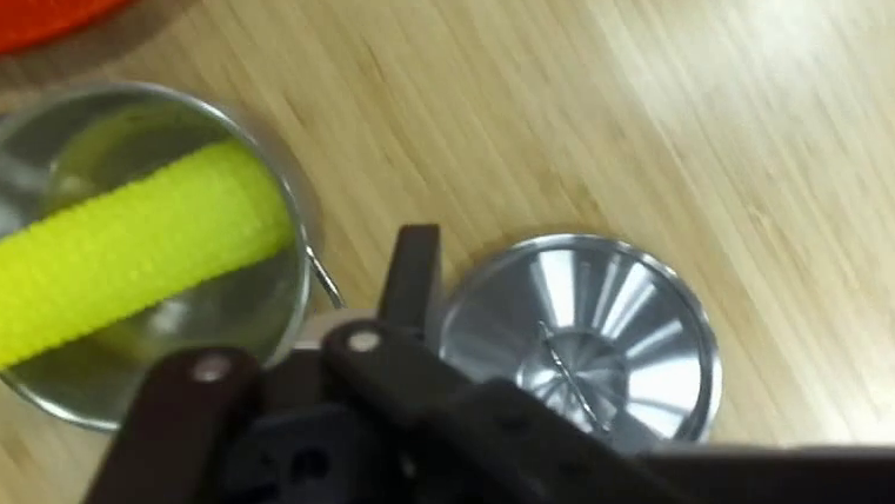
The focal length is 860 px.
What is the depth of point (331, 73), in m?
0.334
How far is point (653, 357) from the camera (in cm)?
34.6
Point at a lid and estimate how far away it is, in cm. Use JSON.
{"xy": [575, 320], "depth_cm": 34.4}
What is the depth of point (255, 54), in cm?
33.2
